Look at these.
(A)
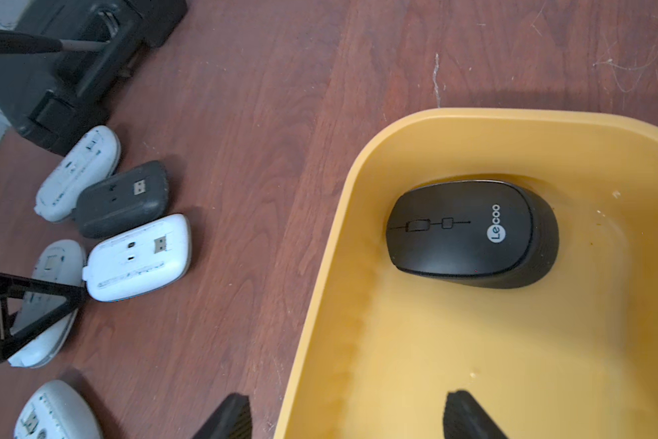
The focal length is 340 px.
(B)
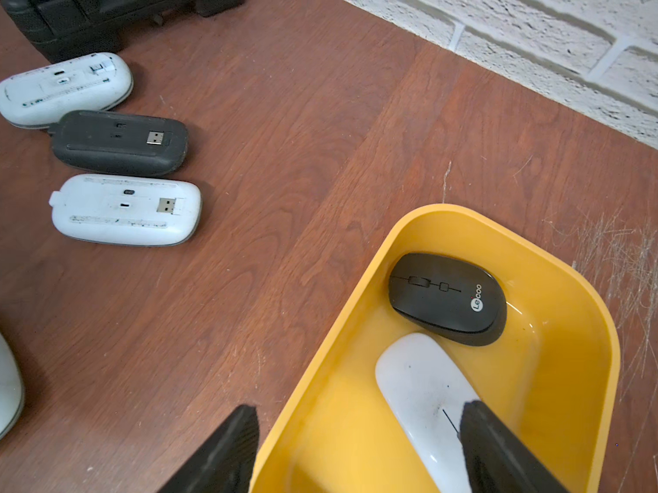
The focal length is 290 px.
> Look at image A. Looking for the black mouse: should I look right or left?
right
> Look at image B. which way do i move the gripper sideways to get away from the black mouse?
left
